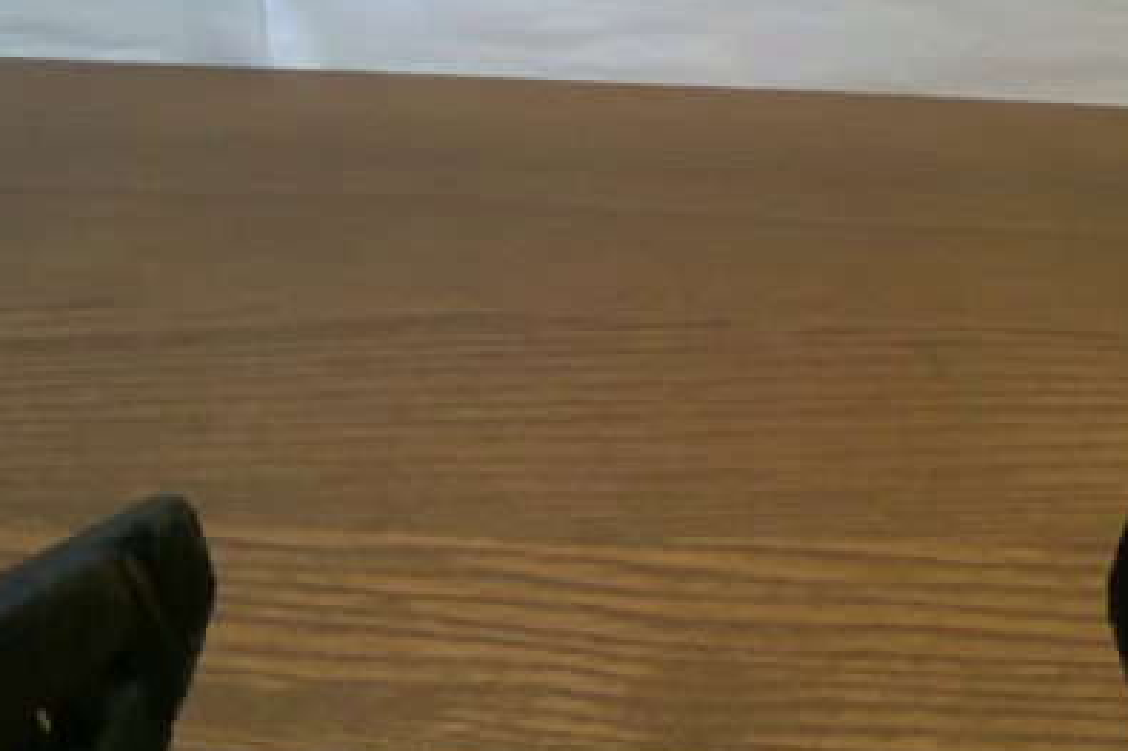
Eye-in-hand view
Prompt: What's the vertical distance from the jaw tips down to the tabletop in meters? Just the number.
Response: 0.173

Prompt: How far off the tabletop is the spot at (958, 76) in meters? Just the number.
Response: 0.017

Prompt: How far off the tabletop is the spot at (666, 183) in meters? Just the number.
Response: 0.000

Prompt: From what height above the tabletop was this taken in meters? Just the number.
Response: 0.254

